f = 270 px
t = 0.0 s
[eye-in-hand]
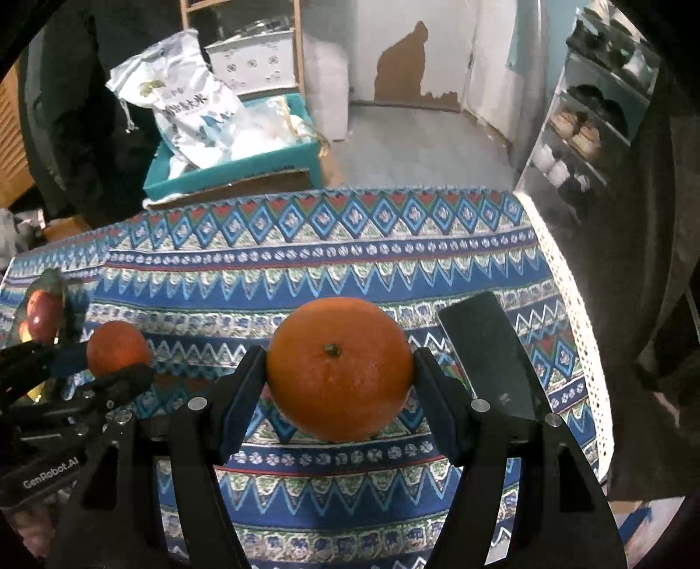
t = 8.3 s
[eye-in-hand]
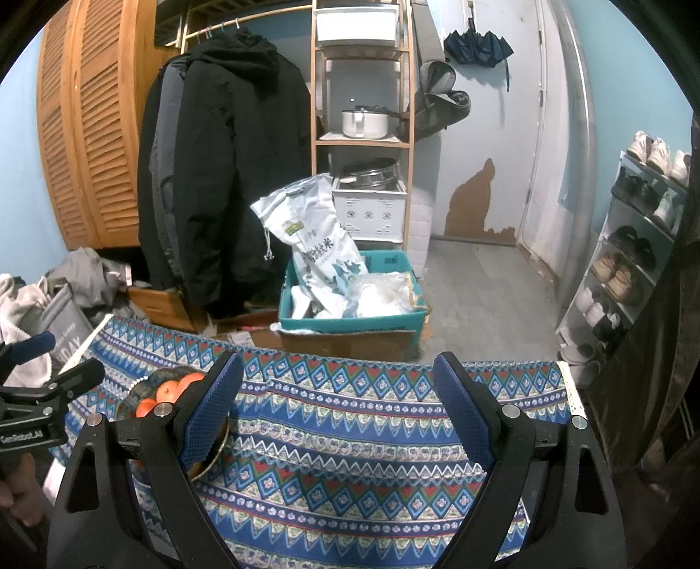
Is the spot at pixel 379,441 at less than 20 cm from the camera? No.
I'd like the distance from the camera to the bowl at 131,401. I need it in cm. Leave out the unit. 36.2
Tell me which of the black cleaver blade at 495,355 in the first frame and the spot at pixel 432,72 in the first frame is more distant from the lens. spot at pixel 432,72 in the first frame
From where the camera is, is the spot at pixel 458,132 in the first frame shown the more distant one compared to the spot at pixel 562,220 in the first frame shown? Yes.
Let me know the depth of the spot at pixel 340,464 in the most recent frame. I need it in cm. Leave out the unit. 33.6
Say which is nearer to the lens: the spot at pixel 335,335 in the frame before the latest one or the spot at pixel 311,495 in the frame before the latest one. spot at pixel 335,335 in the frame before the latest one
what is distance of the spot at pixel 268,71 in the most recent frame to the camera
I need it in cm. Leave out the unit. 59.1
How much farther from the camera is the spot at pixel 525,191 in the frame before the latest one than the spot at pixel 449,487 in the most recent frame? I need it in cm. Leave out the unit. 57.3
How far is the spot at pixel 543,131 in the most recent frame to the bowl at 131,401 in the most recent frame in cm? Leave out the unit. 215.9
